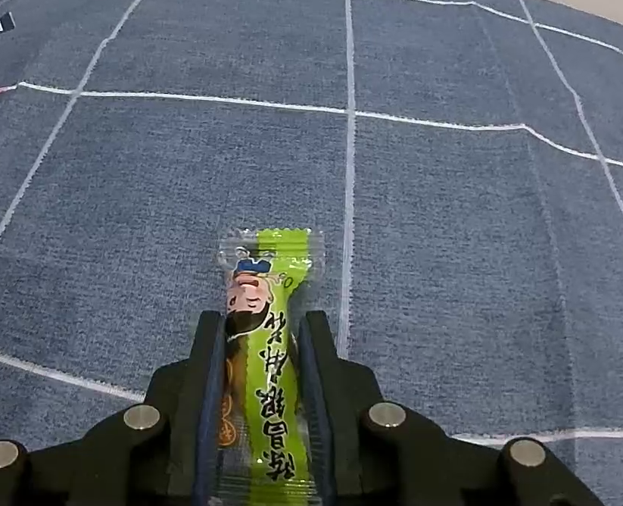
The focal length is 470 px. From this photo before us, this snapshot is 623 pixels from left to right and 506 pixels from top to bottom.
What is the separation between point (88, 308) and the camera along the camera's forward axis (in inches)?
5.09

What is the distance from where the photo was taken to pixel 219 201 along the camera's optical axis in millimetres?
156

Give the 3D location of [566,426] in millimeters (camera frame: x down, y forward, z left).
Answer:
(53, 118, -77)

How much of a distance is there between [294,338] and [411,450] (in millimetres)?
62

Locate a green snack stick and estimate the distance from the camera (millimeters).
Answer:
(269, 362), 110 millimeters

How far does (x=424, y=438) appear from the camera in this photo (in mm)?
76

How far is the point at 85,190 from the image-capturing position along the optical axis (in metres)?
0.154

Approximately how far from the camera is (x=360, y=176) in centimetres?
16.6

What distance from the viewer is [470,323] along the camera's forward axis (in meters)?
0.137

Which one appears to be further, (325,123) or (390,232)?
(325,123)

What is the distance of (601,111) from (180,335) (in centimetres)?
23.0

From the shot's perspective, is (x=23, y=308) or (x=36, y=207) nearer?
(x=23, y=308)

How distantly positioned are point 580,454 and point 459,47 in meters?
0.202

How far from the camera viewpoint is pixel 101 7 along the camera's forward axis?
0.762 ft

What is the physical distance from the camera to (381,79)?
20.1cm

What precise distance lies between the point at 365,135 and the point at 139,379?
0.400 ft

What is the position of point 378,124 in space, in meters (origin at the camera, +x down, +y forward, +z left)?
(-0.051, 0.183, -0.028)

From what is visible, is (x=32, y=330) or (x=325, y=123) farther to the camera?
(x=325, y=123)
